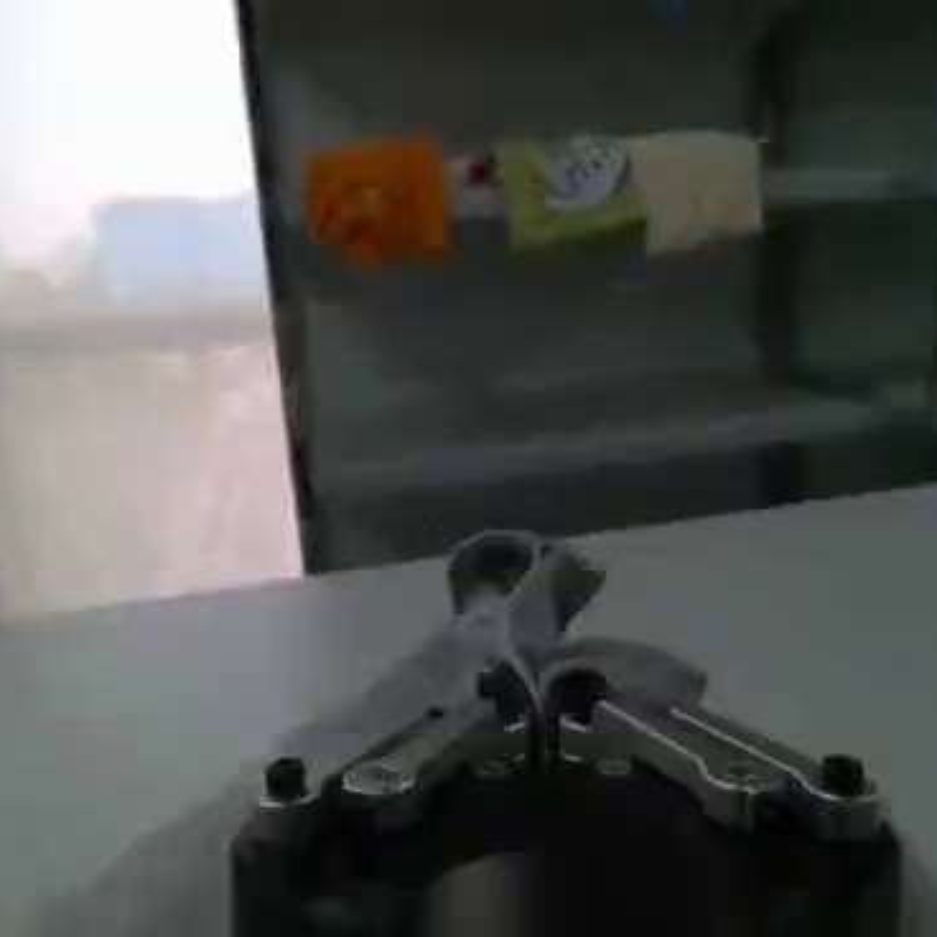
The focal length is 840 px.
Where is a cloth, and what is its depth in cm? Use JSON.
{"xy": [696, 166], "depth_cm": 118.3}
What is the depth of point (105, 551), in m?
1.72
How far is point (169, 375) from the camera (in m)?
1.65
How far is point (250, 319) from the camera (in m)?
1.65
